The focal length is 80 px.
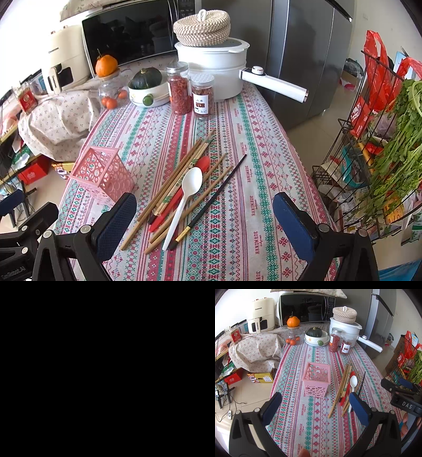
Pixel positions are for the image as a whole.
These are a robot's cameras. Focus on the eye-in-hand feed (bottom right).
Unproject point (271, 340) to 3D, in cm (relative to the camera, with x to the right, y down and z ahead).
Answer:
(-32.4, -21.8, 49.5)

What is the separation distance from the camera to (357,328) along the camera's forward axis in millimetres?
387

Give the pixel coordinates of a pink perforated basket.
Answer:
(316, 379)

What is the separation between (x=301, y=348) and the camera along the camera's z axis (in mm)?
489

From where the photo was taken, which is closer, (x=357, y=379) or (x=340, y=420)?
(x=340, y=420)

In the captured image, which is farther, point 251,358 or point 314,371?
point 251,358

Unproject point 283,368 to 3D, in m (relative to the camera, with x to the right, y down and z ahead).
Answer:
(-0.153, -0.012, 0.363)

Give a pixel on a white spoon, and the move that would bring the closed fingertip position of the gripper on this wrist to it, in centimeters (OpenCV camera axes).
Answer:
(352, 385), offset (15.7, 2.7, 17.1)

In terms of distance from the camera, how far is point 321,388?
230mm

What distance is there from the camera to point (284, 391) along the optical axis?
11.22 inches

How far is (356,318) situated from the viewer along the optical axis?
0.543 meters

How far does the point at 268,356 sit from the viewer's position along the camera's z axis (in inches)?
23.32

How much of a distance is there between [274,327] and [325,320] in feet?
1.447

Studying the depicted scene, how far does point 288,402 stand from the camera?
0.256 meters

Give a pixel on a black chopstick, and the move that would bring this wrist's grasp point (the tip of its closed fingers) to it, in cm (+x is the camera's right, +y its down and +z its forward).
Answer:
(362, 383), offset (22.1, 2.7, 19.2)

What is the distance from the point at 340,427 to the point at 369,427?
0.689ft

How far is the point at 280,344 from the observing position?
0.558m

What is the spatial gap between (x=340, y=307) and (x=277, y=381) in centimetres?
61.4

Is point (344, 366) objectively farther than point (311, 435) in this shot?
Yes

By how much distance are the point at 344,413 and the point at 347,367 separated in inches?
9.39

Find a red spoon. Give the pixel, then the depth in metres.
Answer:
(346,391), 0.291 metres
